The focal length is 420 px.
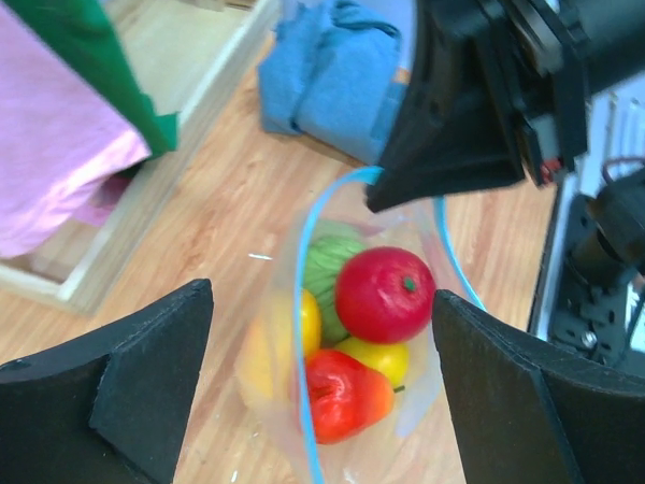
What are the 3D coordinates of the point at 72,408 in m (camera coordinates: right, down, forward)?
(-0.041, 0.027, 0.069)

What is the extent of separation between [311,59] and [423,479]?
0.479 m

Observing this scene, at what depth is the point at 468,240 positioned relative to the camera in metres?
0.485

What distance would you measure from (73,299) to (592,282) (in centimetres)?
52.7

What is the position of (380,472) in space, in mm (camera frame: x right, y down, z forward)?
(51, 203, 368)

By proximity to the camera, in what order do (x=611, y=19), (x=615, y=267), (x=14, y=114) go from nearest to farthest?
1. (x=611, y=19)
2. (x=14, y=114)
3. (x=615, y=267)

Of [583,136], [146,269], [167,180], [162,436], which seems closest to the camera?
[162,436]

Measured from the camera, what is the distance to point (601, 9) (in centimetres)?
13.9

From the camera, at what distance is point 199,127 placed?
1.782 ft

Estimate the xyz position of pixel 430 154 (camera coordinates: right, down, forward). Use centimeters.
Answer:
(5.0, -4.1, 19.4)

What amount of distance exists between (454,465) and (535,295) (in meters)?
0.202

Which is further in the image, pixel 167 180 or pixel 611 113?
pixel 611 113

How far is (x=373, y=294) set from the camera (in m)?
0.304

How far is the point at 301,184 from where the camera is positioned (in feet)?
1.721

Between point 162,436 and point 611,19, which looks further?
point 611,19

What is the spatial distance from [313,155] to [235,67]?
18.3 cm

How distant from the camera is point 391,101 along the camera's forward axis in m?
0.552

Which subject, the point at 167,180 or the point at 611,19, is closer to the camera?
the point at 611,19

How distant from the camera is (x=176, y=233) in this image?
1.603 feet

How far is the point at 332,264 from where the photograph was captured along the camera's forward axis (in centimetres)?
36.9

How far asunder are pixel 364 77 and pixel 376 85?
0.058 feet

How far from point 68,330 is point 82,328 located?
0.014 metres

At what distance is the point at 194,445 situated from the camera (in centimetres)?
37.8
